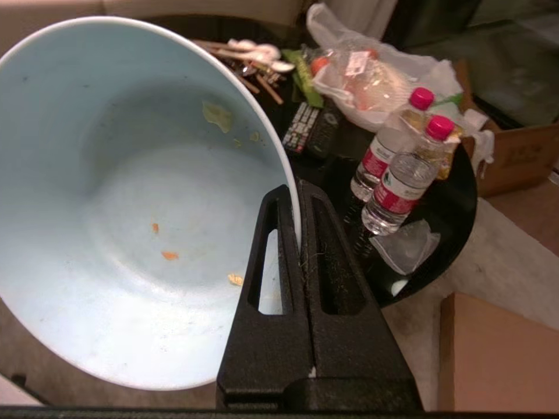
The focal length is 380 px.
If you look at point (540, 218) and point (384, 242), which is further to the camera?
point (540, 218)

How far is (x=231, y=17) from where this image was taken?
1084mm

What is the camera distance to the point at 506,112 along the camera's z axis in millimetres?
1699

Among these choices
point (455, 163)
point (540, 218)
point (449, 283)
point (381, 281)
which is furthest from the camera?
point (540, 218)

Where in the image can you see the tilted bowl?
[123,204]

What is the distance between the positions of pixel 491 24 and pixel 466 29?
0.105 m

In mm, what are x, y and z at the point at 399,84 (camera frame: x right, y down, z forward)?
(253, -265, 806)

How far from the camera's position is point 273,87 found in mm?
870

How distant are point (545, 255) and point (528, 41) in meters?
0.862

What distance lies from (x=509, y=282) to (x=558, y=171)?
819 mm

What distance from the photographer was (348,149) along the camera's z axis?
0.776 m

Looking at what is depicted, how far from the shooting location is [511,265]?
4.115ft

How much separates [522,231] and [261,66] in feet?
3.650

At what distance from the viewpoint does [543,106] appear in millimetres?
1579

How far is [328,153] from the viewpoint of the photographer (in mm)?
747

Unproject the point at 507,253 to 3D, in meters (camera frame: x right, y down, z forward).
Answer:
(0.768, 0.149, 1.289)

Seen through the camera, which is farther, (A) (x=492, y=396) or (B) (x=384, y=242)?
(A) (x=492, y=396)

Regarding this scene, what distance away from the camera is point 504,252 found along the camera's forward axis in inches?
50.63
